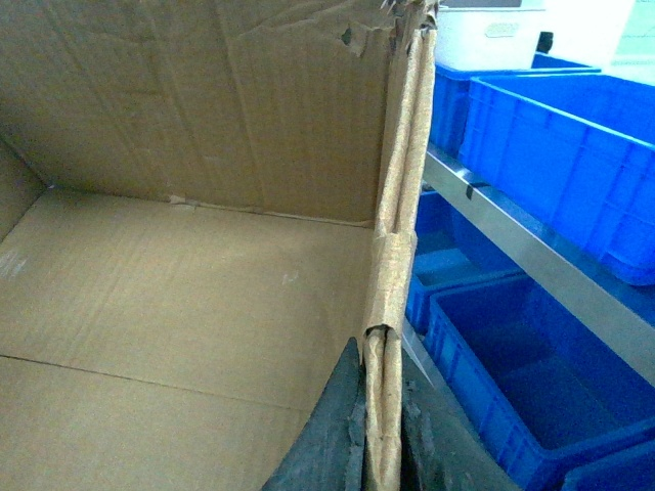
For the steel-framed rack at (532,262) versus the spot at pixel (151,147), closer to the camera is the spot at pixel (151,147).
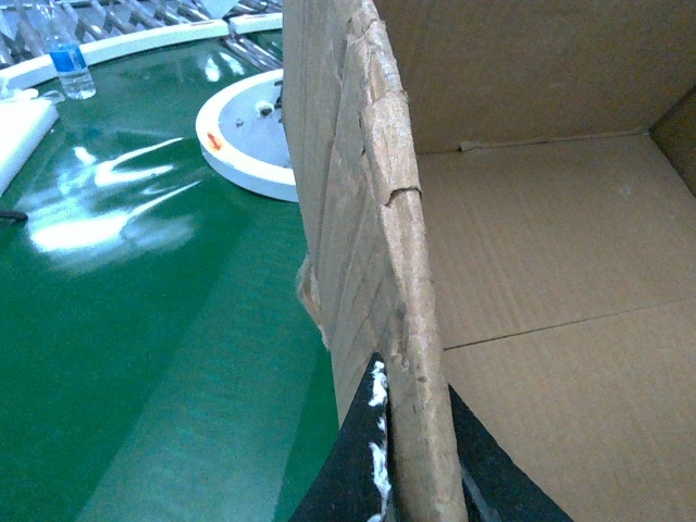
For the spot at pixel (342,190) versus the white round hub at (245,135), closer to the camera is the spot at pixel (342,190).
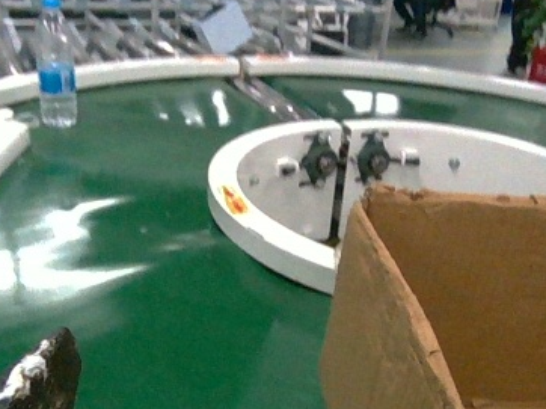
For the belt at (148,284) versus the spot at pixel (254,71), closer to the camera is the belt at (148,284).
